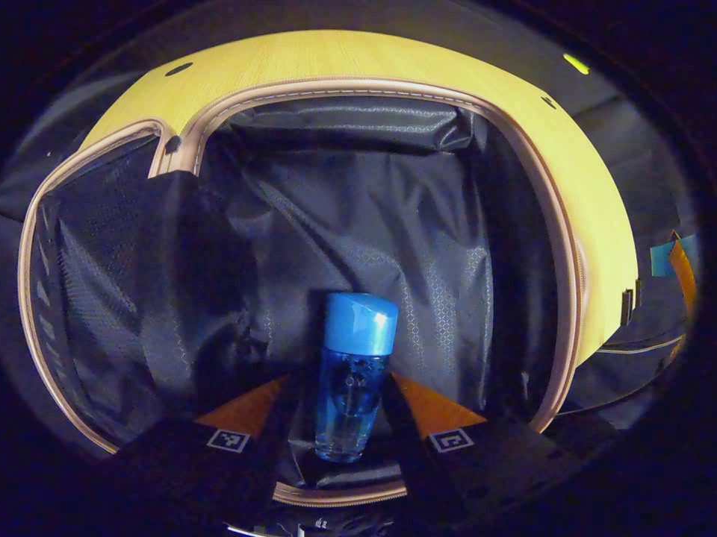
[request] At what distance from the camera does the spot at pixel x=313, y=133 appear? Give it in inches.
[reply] 5.6 in
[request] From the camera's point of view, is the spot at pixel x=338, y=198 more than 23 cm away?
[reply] no
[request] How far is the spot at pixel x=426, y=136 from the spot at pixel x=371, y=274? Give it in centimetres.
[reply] 12.5 cm
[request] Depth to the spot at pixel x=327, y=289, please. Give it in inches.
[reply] 6.1 in
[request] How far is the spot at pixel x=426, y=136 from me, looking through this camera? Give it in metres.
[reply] 0.149 m
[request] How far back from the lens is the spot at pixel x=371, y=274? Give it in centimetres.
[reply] 15.9 cm
